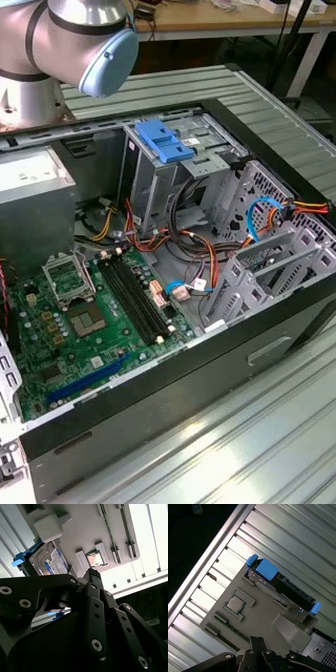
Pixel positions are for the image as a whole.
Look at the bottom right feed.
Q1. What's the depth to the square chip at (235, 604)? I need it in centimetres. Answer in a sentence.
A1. The square chip at (235, 604) sits about 32.9 cm away.

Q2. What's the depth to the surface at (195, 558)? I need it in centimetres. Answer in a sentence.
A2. The surface at (195, 558) sits about 111.6 cm away.

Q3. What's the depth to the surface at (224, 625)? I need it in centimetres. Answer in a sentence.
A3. The surface at (224, 625) sits about 33.6 cm away.

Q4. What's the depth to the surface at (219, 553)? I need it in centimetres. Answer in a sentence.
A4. The surface at (219, 553) sits about 34.4 cm away.

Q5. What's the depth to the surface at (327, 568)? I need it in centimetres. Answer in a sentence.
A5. The surface at (327, 568) sits about 35.5 cm away.

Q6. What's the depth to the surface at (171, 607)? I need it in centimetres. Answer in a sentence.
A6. The surface at (171, 607) sits about 33.7 cm away.

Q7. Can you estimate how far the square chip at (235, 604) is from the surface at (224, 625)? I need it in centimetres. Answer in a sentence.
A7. It's about 6.1 cm.

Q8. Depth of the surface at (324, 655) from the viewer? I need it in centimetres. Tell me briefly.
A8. 28.7 cm from the camera.

